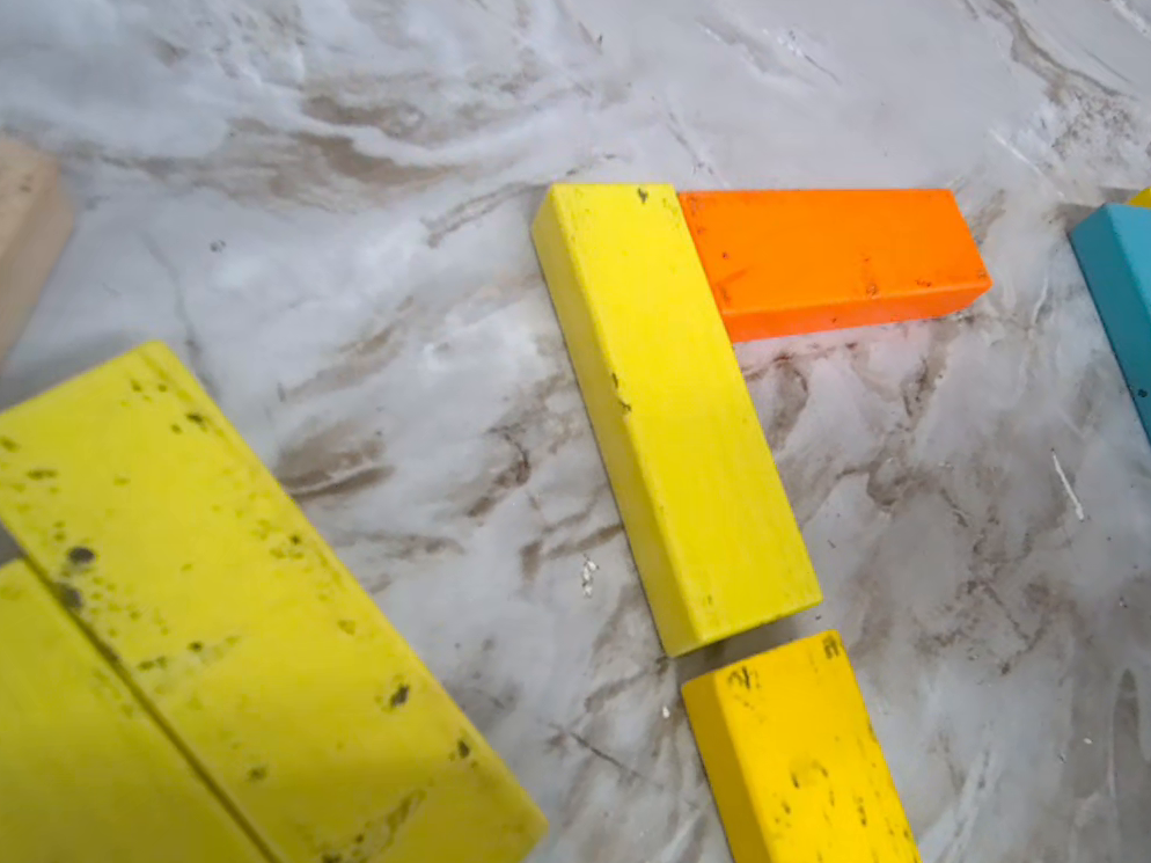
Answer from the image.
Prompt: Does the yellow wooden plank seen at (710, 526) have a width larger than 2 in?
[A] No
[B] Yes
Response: [A]

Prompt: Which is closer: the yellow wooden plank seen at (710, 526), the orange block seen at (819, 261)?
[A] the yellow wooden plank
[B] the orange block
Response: [A]

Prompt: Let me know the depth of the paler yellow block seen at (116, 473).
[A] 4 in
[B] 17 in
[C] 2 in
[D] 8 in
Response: [A]

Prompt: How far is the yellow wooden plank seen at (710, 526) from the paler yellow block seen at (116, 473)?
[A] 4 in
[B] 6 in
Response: [A]

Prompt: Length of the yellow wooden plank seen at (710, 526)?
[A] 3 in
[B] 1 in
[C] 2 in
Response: [A]

